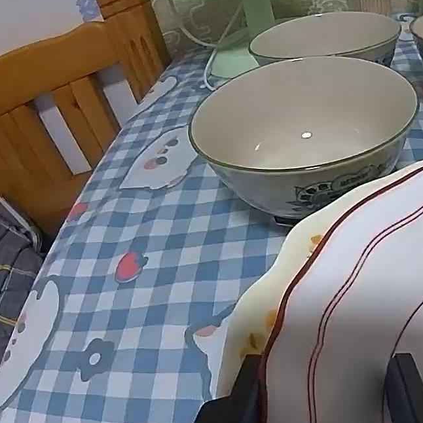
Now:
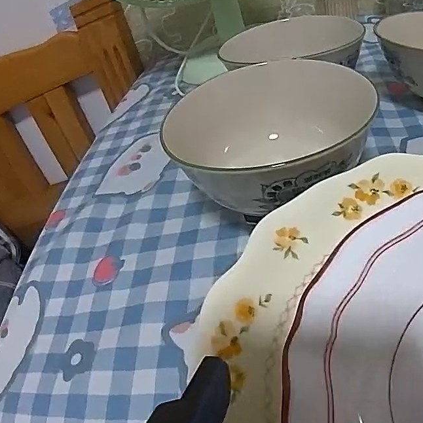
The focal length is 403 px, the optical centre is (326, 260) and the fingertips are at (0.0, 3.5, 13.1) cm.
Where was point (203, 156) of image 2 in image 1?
[233, 155]
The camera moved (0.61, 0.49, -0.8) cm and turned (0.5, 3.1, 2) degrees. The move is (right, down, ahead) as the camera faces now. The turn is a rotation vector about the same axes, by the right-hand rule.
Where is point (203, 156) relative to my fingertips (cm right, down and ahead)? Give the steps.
Match in image 1: (233, 155)
Lens distortion: too large to triangulate
Depth ~ 22.8 cm
Right of the camera ~ -7.4 cm
Down from the camera ~ -6.2 cm
From the fingertips = (right, down, depth) - fingertips = (-7.4, -6.2, 22.8) - (0.0, 3.5, 13.1) = (-7.4, -9.7, 9.7) cm
Is that point where the fingertips would close? no
